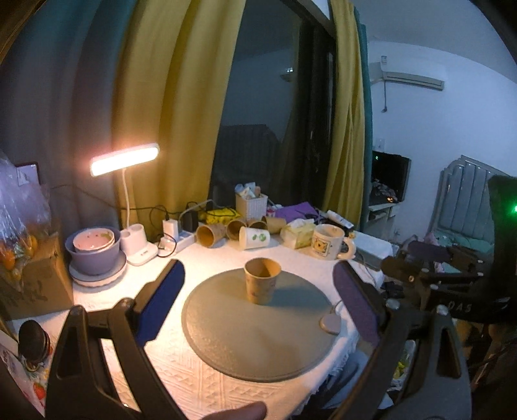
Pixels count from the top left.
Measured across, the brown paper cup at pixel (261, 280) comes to 6.3 centimetres.
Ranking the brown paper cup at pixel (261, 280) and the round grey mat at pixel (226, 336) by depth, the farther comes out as the brown paper cup.
